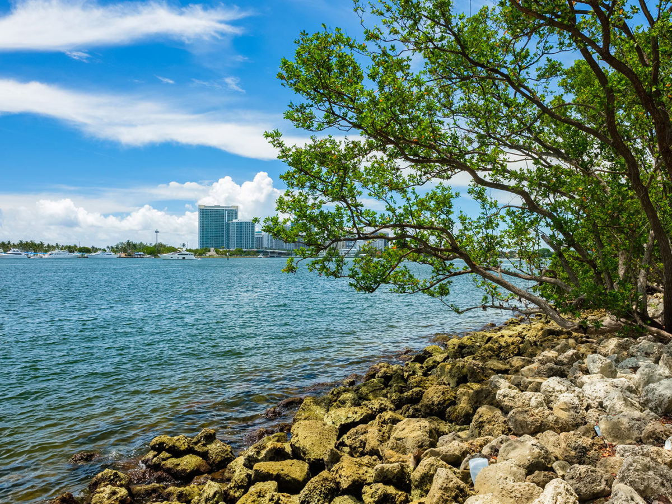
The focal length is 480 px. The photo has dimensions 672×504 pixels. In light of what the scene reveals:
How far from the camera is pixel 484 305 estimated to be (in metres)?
14.4

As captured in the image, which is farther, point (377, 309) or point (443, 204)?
point (377, 309)

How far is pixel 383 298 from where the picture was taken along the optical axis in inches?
1698

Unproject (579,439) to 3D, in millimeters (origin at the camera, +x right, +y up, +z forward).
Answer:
(3453, -2657, 6549)

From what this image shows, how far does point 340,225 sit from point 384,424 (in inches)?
206

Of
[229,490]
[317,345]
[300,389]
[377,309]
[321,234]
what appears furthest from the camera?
[377,309]

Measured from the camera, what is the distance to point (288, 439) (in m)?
10.7

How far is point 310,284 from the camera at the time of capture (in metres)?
68.6

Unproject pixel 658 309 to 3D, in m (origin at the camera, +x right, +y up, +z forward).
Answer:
(10.20, -1.84, 14.44)

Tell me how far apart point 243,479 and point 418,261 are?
7762 millimetres

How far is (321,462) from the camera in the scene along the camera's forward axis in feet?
27.5

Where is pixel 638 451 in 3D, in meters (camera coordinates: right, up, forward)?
(3.78, -2.49, 5.73)

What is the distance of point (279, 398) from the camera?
14.2 metres

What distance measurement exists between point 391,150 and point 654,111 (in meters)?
6.18

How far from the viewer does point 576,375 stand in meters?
10.2

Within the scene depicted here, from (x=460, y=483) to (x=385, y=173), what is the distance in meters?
8.70

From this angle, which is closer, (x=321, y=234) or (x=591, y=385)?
(x=591, y=385)

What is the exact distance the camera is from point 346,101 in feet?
40.5

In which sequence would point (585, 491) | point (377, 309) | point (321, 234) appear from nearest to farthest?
point (585, 491) → point (321, 234) → point (377, 309)

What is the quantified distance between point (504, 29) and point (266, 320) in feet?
76.5

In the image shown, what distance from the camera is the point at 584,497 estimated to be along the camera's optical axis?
5.32 metres

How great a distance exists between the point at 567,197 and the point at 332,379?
9.38m

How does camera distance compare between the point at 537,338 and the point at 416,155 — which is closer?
the point at 416,155
